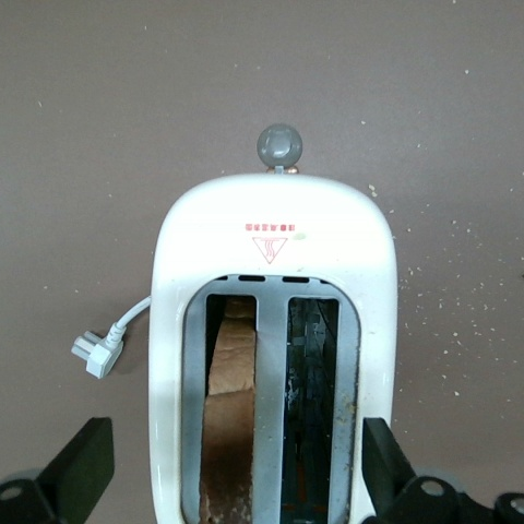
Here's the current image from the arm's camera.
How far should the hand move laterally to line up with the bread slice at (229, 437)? From here, 0.003 m left.
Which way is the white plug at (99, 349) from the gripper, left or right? It's left for the white plug at (99, 349).
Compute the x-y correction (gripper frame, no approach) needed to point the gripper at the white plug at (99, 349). The gripper should go 0.128 m left and 0.024 m down.
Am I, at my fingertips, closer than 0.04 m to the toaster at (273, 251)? no
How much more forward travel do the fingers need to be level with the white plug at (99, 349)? Approx. 0.186 m.
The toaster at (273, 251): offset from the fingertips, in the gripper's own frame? In the end effector's own frame, reaching the toaster at (273, 251) takes a move of 0.014 m right, 0.066 m up and 0.048 m forward.
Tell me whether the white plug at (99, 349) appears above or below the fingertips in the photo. The white plug at (99, 349) appears above the fingertips in the photo.
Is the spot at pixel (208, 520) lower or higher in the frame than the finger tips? In the frame, the spot at pixel (208, 520) appears lower than the finger tips.
